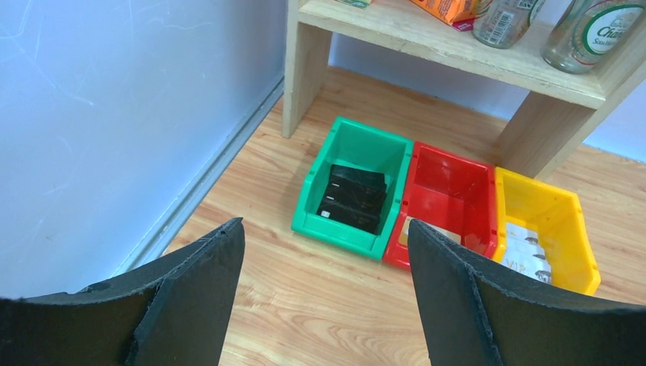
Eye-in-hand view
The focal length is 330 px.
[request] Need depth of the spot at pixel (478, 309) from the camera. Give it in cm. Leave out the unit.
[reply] 8.0
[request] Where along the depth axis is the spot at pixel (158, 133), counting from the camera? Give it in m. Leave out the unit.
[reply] 0.413
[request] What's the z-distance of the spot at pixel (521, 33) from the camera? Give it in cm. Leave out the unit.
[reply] 39.6
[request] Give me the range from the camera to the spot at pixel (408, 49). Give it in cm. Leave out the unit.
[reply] 39.4
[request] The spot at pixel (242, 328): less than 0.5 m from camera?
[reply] Yes
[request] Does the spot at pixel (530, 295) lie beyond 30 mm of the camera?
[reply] Yes
